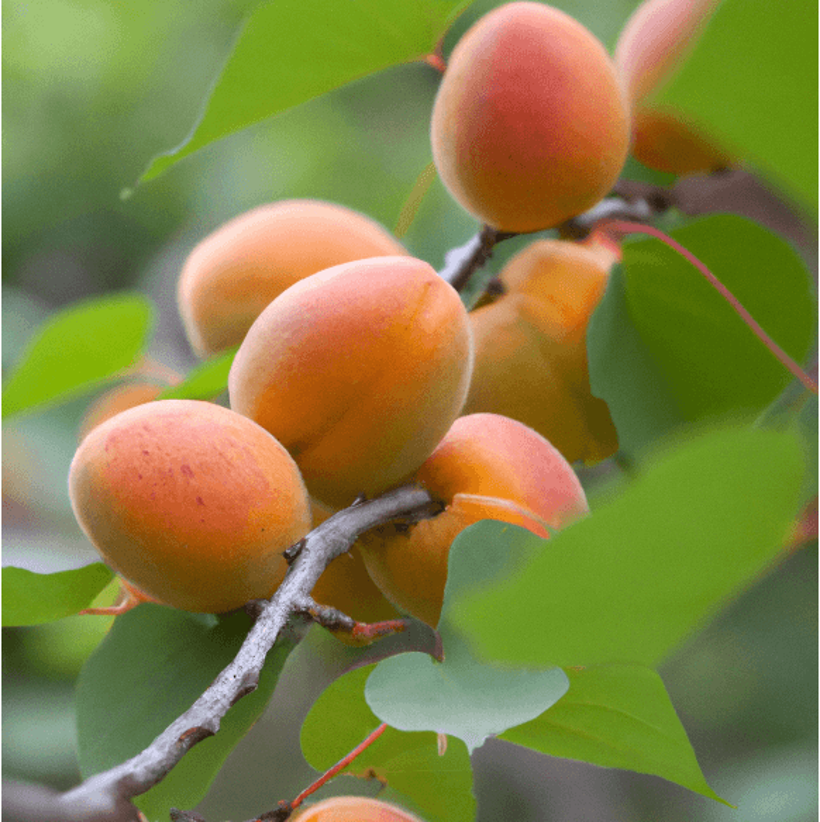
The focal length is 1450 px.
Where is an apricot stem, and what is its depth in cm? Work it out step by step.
Position in the image: (237, 672)
Opposite edges: (81, 819), (406, 486)
Span in the image = √((406 - 81)² + (819 - 486)²) = 465 px
True span ≈ 8.2 cm
Distance = focal length × true span / span in the image = 1450 × 8.2 / 465 = 25.6 cm
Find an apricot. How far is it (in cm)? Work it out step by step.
Position in the image: (358, 372)
Opposite edges: (290, 453), (437, 276)
Span in the image = √((437 - 290)² + (453 - 276)²) = 230 px
True span ≈ 4.9 cm
Distance = focal length × true span / span in the image = 1450 × 4.9 / 230 = 30.9 cm
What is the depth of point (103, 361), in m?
0.373
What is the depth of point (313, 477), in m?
0.316
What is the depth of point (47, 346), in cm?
35.9
